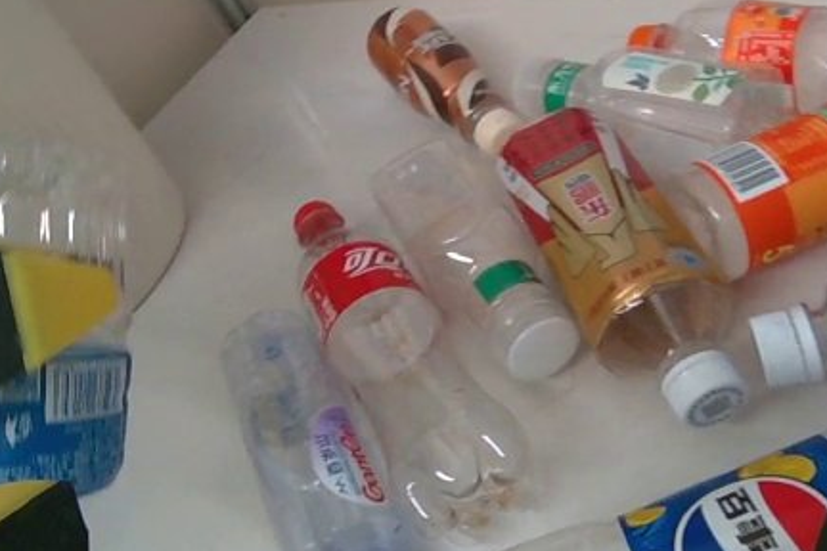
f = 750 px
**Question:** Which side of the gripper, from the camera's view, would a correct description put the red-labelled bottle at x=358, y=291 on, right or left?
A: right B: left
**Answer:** B

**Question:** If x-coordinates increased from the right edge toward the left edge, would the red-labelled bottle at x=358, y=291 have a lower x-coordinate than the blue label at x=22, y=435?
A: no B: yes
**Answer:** B

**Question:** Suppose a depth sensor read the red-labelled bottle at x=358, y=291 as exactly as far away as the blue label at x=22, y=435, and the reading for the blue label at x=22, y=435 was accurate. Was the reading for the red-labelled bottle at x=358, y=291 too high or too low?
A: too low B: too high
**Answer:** A

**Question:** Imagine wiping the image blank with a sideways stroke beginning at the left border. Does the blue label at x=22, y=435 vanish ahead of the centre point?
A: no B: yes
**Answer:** B

